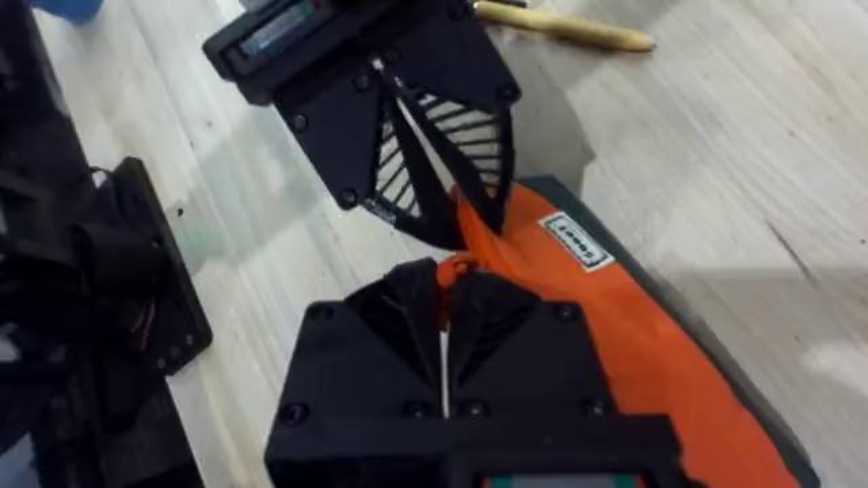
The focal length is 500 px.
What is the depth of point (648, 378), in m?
0.21
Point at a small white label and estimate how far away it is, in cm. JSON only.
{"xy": [559, 224], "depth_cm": 24.9}
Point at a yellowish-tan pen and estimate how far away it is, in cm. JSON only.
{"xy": [567, 27], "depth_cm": 29.6}
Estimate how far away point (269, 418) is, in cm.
38.6
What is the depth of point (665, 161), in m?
0.28
